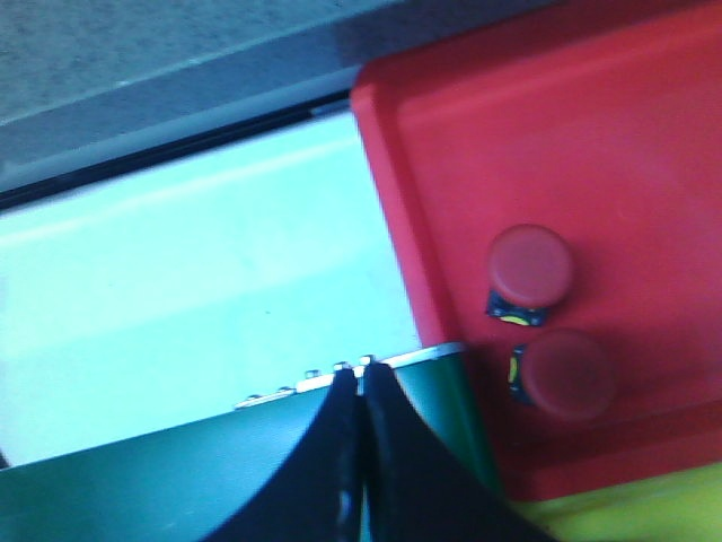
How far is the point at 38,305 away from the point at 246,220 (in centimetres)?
15.1

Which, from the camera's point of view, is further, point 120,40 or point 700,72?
point 700,72

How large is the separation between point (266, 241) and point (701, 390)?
257 millimetres

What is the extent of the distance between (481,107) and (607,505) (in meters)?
0.234

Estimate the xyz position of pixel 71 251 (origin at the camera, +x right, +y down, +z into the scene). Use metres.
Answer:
(-0.193, -0.005, 0.377)

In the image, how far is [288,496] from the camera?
0.229 ft

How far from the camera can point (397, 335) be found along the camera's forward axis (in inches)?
12.95

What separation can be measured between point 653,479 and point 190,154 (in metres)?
0.328

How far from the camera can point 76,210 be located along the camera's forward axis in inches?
15.11

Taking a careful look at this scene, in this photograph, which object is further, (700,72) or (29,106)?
(700,72)

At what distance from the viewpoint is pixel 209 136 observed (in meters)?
0.372

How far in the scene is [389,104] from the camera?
1.128 feet

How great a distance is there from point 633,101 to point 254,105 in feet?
0.753

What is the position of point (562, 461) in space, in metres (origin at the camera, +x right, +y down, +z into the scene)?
(0.099, 0.099, 0.272)

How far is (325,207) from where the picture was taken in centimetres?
35.4

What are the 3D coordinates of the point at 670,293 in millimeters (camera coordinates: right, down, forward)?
(170, 19, 304)

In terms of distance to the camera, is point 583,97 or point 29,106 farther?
point 583,97

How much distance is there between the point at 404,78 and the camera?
1.108 feet

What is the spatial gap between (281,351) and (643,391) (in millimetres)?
202

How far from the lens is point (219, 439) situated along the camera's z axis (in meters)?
0.259

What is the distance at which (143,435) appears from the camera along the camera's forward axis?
0.265m
